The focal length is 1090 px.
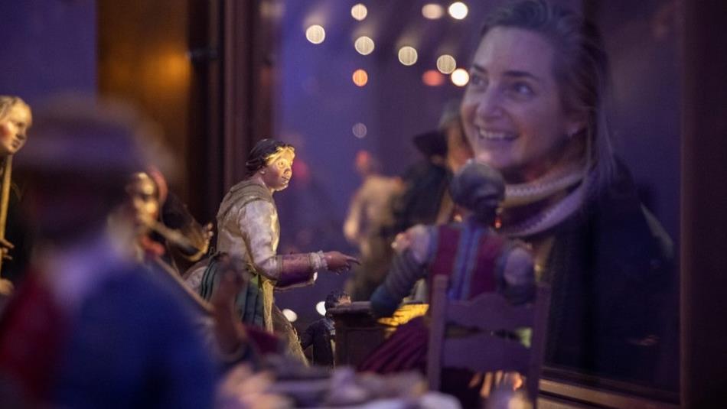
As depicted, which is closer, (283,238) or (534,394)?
(534,394)

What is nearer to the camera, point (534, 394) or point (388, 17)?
point (534, 394)

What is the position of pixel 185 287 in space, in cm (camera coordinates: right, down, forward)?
(-48, 23, 296)

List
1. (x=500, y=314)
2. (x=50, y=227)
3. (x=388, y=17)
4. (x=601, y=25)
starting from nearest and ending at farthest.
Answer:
(x=50, y=227)
(x=500, y=314)
(x=601, y=25)
(x=388, y=17)

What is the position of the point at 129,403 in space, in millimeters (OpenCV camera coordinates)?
(-378, 321, 1768)

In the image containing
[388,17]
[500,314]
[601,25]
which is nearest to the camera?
[500,314]

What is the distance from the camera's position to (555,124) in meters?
5.64

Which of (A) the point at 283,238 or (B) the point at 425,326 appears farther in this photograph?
(A) the point at 283,238

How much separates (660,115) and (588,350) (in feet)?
4.16

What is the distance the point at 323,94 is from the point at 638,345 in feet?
12.4

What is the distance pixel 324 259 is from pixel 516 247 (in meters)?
1.44

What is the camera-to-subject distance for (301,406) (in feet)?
8.17

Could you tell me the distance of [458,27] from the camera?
6.50m

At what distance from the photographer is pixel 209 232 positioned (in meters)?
5.49

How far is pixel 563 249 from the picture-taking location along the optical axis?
568 centimetres

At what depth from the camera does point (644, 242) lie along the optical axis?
5.32 meters

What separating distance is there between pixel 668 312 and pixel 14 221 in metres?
3.30

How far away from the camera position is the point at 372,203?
764 centimetres

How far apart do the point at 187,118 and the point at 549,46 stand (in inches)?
164

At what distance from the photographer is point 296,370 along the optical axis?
2.65m

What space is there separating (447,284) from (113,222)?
1.92m

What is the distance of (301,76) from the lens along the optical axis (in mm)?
8672

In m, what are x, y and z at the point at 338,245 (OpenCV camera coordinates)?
(-0.18, 0.30, 8.09)
